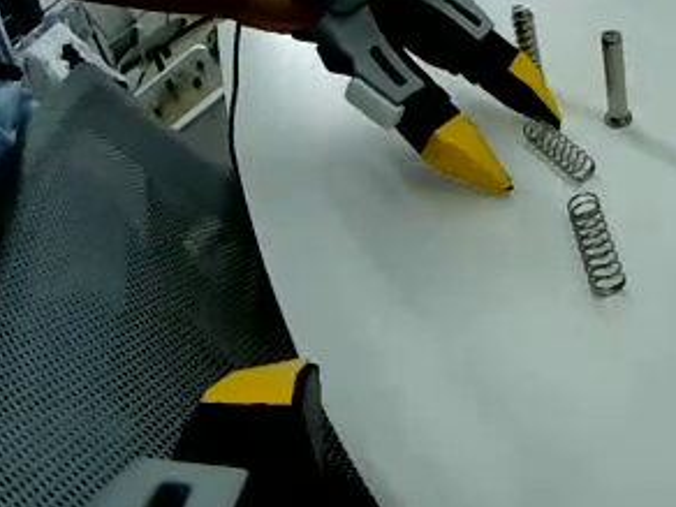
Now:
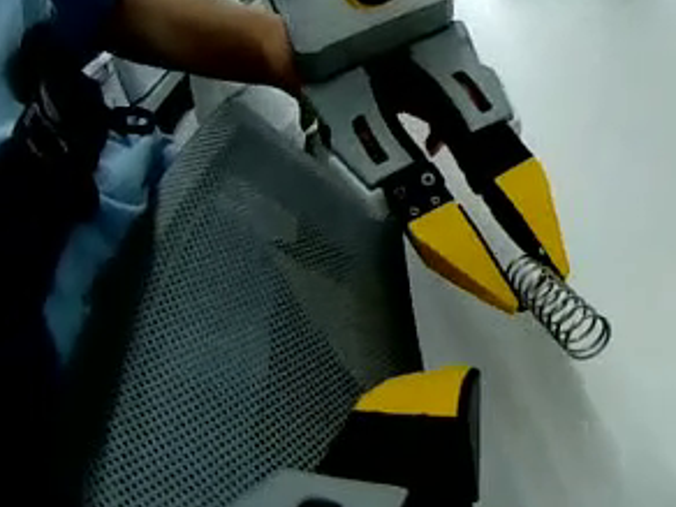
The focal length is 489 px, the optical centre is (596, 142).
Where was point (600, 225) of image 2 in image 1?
hidden
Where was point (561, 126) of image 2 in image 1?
hidden
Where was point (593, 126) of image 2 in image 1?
hidden
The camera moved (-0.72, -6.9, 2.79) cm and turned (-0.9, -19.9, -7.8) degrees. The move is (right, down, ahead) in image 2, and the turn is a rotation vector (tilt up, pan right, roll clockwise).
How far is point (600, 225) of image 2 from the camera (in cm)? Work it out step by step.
In image 1: hidden, so can't triangulate
Depth by eye ≈ 30.1 cm
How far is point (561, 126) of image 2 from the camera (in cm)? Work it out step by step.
In image 1: hidden, so can't triangulate
Depth by eye ≈ 39.9 cm
